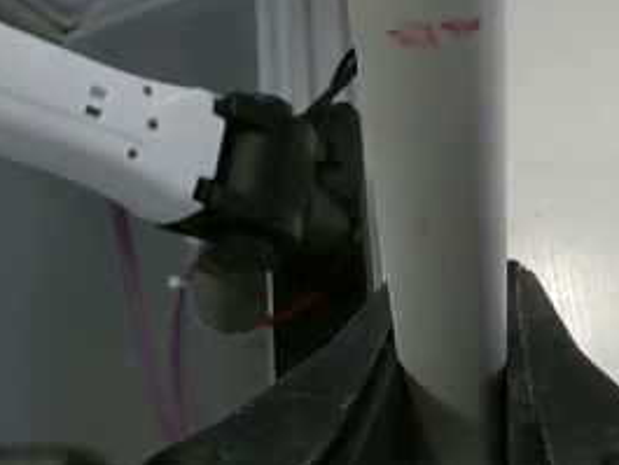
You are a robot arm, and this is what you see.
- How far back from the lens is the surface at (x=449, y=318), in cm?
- Approx. 10.0 cm
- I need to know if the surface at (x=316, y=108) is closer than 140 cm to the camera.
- Yep
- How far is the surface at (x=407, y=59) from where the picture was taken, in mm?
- Approx. 77 mm
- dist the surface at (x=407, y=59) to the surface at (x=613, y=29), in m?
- Approx. 0.541 m
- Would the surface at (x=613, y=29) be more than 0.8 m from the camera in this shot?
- Nope
